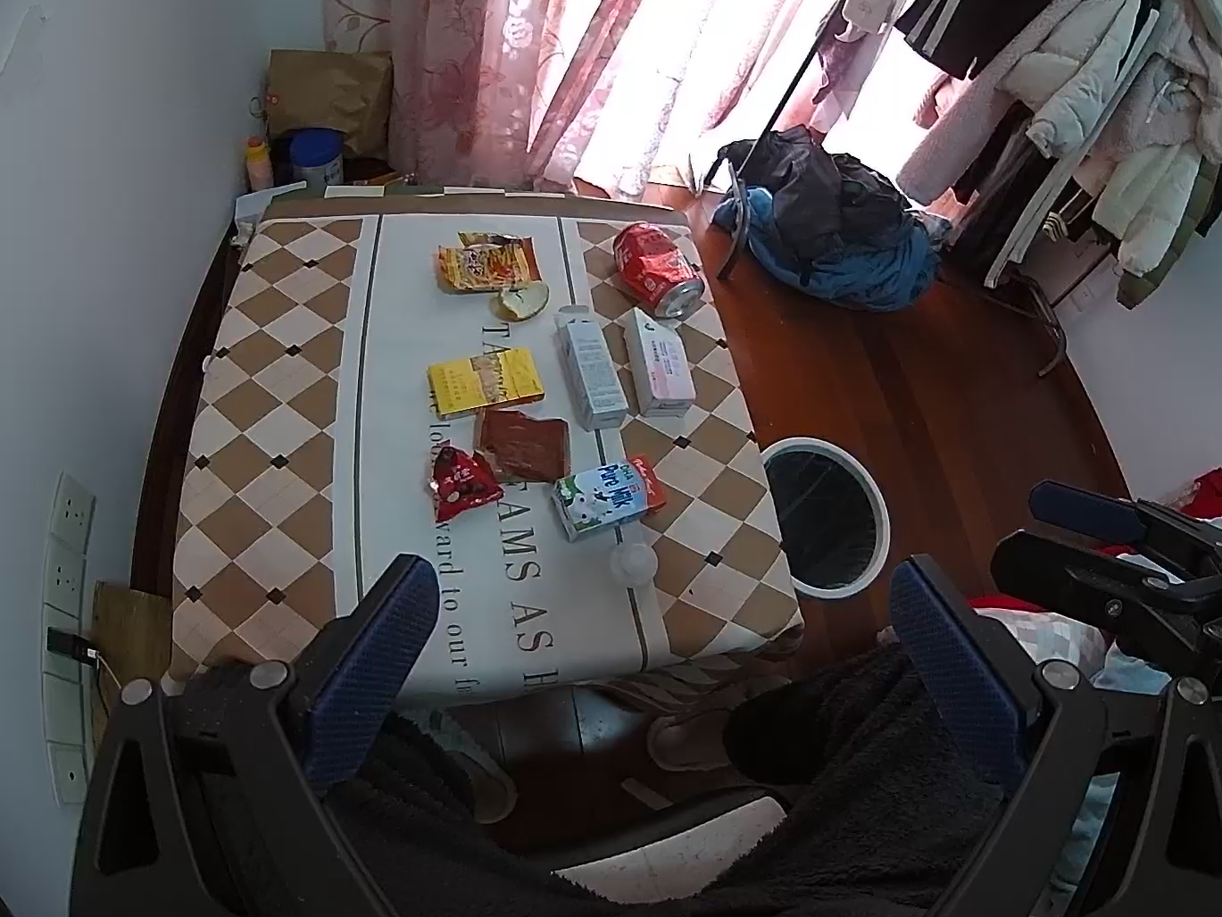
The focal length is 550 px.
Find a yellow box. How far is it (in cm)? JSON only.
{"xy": [484, 380], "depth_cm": 49.6}
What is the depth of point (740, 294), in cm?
137.3
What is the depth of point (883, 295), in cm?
135.1
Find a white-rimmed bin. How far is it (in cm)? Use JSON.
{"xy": [825, 521], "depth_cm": 90.0}
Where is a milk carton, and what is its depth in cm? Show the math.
Pixel: (609, 499)
Opposite edges: (558, 513), (649, 481)
Apparent span = sqrt((649 - 558)^2 + (513 - 481)^2) = 96 px
Real span ≈ 8.4 cm
Distance from the camera = focal length * real span / apparent span = 550 * 8.4 / 96 = 48.1 cm
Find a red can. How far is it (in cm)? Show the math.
Pixel: (658, 269)
Opposite edges: (621, 231), (688, 315)
Apparent span = sqrt((688 - 621)^2 + (315 - 231)^2) = 107 px
Real span ≈ 12.4 cm
Distance from the camera = focal length * real span / apparent span = 550 * 12.4 / 107 = 63.7 cm
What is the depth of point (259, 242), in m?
0.500
